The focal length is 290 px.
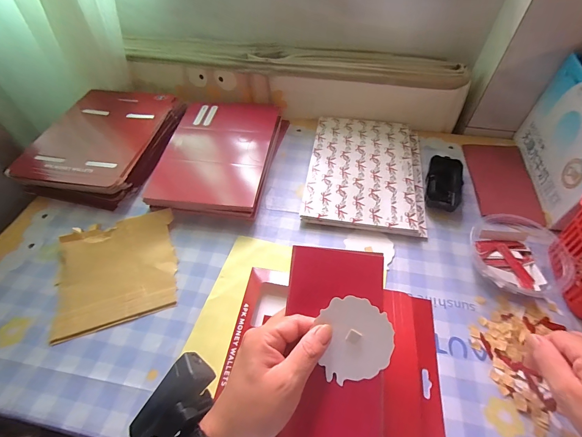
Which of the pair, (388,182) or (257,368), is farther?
(388,182)

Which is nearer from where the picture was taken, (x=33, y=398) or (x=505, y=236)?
(x=33, y=398)

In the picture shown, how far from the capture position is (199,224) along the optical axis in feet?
1.490

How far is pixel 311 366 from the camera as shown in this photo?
0.234m

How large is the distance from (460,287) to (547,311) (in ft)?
0.327

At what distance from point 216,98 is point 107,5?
0.777ft

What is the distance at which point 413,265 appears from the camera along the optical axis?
0.409 m

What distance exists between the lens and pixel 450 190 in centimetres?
47.7

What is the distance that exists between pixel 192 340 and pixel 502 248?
1.363ft

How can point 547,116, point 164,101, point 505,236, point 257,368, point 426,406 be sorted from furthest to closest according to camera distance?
point 164,101 > point 547,116 > point 505,236 > point 426,406 > point 257,368

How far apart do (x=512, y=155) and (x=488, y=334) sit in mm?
354

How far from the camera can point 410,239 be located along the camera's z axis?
1.420 feet

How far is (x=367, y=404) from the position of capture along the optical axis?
24.8 cm

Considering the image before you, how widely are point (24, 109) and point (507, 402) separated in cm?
111.7

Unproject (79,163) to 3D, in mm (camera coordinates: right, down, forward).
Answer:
(-375, -98, 521)

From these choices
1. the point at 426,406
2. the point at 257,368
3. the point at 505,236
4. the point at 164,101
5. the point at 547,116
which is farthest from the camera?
the point at 164,101

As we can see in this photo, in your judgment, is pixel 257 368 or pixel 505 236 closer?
pixel 257 368

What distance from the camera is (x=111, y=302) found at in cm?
37.7

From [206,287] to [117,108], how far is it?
0.431 meters

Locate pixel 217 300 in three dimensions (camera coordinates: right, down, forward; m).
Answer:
(-0.095, 0.104, 0.377)

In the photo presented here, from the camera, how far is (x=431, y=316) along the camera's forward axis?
366mm

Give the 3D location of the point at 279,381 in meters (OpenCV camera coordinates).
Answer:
(-0.009, 0.122, 0.221)

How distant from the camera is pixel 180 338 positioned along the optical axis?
13.85 inches
